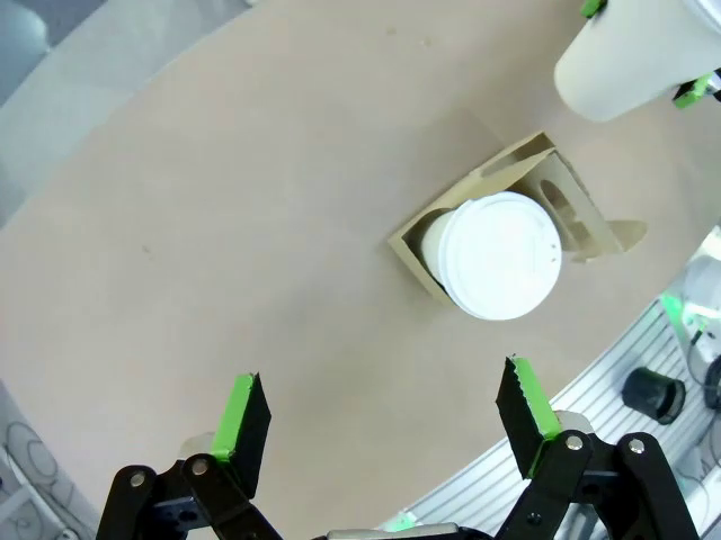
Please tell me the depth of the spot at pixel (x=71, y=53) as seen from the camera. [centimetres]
125.1 centimetres

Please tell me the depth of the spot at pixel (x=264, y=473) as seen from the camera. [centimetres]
43.9 centimetres

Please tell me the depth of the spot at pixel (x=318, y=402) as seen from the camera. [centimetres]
43.8 centimetres

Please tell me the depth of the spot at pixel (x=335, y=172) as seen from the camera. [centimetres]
42.7 centimetres

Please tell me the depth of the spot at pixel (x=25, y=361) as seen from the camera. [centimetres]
41.0 centimetres

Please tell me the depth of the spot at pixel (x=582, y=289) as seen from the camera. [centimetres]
45.3 centimetres

